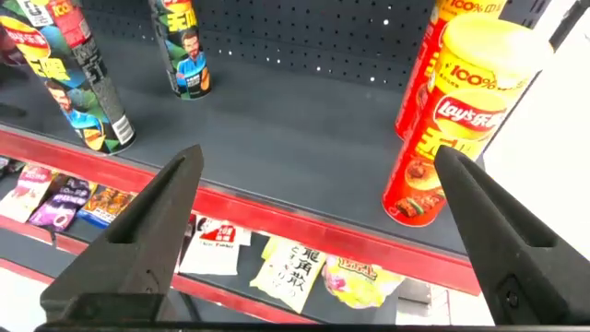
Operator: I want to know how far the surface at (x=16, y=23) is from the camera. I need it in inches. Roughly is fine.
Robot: 11in
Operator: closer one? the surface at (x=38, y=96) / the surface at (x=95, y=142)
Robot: the surface at (x=95, y=142)
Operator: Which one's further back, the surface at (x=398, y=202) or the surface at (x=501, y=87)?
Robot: the surface at (x=398, y=202)
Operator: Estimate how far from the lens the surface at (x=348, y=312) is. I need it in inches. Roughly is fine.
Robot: 26in
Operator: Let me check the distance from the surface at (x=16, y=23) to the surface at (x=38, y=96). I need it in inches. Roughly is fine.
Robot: 11in
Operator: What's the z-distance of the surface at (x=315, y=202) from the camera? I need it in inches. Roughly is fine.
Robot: 14in
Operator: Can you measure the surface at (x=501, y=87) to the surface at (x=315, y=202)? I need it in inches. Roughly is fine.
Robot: 9in
